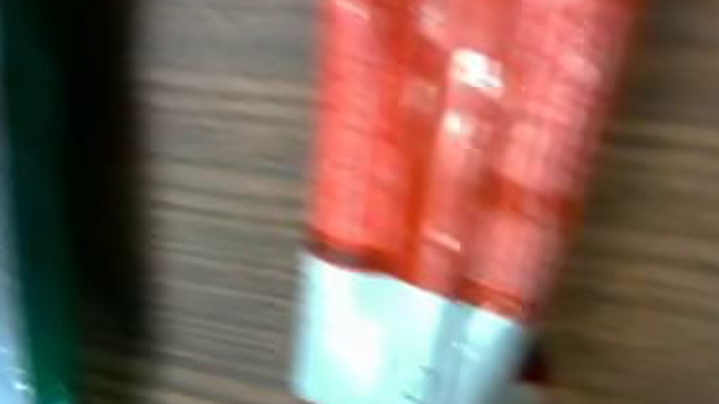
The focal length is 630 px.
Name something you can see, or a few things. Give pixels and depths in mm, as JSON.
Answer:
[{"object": "red tube", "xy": [455, 115], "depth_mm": 58}]

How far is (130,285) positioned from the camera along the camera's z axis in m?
0.095

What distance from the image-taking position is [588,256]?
0.071 metres

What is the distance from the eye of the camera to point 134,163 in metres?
0.087

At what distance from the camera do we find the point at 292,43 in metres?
0.074

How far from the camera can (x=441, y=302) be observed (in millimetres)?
63

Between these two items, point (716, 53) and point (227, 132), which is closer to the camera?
point (716, 53)

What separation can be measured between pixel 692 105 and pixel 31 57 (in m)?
0.071

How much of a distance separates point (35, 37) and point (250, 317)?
4.4cm

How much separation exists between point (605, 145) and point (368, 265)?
29 millimetres

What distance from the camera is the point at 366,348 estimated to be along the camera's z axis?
0.221 feet

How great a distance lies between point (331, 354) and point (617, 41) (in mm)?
43

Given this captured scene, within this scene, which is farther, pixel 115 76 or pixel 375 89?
pixel 115 76

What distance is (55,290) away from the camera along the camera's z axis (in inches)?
3.30

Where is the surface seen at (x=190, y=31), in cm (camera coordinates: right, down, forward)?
(-2.0, -2.0, 7.7)

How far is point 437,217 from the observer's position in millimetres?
61

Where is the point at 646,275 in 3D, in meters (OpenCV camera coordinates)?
(0.033, 0.008, 0.070)
